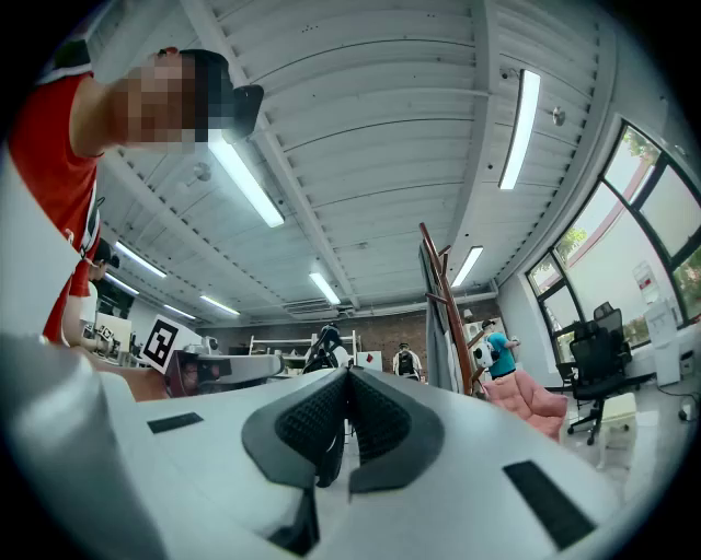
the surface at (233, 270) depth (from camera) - 287.0 centimetres.
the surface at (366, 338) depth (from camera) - 398.9 centimetres.
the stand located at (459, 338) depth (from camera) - 46.8 centimetres.
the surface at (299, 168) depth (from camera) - 150.8 centimetres.
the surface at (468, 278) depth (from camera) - 356.9 centimetres.
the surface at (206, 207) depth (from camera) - 169.7 centimetres.
